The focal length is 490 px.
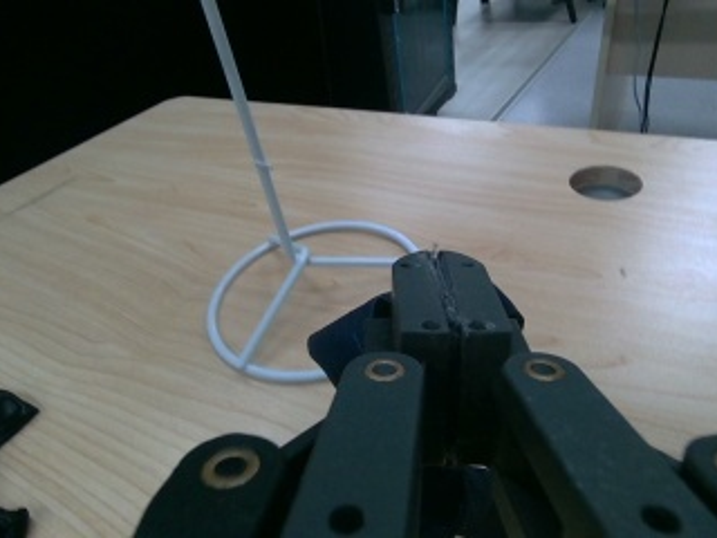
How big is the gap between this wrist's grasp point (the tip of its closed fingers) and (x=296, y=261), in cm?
17.7

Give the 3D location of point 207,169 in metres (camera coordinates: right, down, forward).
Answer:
(-0.140, -0.093, 0.466)

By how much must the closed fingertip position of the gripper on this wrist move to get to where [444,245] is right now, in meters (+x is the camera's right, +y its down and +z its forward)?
(0.039, -0.022, 0.204)

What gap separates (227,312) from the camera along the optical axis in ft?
0.99

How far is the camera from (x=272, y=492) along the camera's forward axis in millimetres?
54

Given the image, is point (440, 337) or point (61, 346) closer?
point (440, 337)

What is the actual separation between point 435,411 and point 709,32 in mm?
1440

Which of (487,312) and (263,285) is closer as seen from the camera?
(487,312)

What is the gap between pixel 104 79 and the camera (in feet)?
3.95

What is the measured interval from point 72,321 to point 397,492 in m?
0.33

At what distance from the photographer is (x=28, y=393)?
28.0 cm

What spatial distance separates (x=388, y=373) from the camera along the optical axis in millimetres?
73

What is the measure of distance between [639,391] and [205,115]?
539 mm

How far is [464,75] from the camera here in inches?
92.91

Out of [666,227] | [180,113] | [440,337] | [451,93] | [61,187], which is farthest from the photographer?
[451,93]

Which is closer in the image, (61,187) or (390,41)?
(61,187)

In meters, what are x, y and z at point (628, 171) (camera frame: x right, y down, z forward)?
(0.200, -0.072, 0.345)

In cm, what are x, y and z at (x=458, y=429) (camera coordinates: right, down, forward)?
(1.7, 2.8, 8.3)

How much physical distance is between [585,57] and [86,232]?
97.78 inches

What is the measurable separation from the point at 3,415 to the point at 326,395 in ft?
0.54

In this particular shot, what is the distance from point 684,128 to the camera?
1607 mm

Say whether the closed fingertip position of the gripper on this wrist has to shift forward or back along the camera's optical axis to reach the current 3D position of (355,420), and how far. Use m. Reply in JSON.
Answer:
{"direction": "back", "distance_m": 0.051}

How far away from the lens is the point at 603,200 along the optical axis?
0.32 meters

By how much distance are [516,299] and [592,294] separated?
0.04 meters

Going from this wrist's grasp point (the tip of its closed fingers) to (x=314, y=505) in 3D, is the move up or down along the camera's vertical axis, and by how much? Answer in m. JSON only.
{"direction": "down", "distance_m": 0.017}

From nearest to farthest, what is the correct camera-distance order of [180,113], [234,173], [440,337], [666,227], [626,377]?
[440,337], [626,377], [666,227], [234,173], [180,113]

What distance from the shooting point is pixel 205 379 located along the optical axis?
264 millimetres
